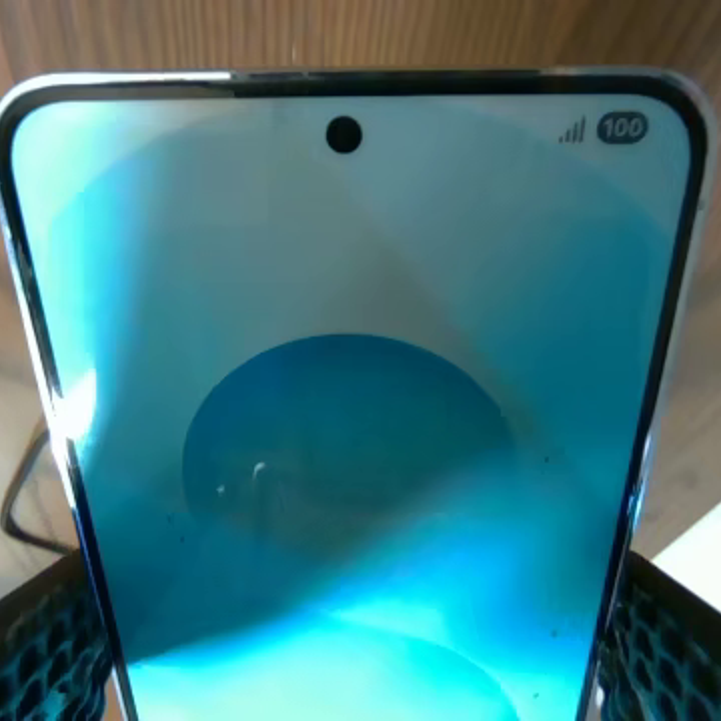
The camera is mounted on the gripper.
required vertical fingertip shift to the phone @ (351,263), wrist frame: 5.1 cm up
